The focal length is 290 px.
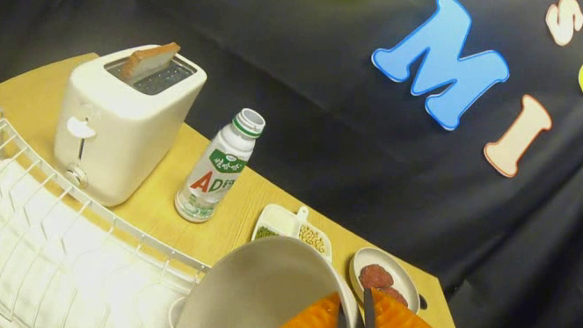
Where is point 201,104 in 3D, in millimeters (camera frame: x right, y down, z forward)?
(-225, -166, 673)

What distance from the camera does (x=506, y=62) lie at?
60.3 centimetres

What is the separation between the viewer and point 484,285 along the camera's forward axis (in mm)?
782

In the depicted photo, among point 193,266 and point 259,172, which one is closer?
point 193,266

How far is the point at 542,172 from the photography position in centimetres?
71.9

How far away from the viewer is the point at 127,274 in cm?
25.7

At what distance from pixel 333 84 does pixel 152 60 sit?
1.483ft

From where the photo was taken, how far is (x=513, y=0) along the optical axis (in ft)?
1.665

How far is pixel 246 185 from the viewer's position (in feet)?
1.825

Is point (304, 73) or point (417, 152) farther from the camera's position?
point (417, 152)

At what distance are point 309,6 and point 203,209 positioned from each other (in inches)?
20.81

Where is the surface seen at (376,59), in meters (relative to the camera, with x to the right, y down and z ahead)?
(0.189, -0.291, 0.626)

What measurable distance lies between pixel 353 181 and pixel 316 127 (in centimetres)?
20.7

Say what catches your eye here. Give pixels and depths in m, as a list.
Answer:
- small round saucer [399, 278]: 0.565 m
- light wooden table [166, 200]: 0.399 m
- small white bottle [220, 166]: 0.338 m
- small white divided dish [291, 229]: 0.512 m
- grey plate [249, 296]: 0.199 m
- cream toaster [121, 121]: 0.242 m

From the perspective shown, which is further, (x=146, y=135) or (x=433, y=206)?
(x=433, y=206)

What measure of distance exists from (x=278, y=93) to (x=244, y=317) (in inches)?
22.59

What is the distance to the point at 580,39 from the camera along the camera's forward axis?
1.697 ft

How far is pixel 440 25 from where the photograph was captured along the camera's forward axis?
57.6 centimetres
